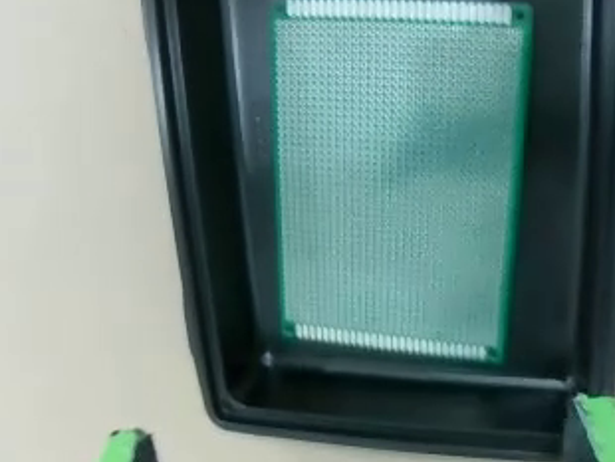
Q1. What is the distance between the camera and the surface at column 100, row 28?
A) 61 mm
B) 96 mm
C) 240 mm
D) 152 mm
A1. C) 240 mm

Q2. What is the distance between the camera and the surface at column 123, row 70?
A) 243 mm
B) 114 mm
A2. A) 243 mm

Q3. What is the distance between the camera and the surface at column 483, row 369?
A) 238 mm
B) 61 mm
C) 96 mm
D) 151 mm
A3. A) 238 mm

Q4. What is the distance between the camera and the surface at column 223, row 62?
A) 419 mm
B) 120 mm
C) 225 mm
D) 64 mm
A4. C) 225 mm

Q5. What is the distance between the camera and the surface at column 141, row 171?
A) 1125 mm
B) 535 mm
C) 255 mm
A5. C) 255 mm

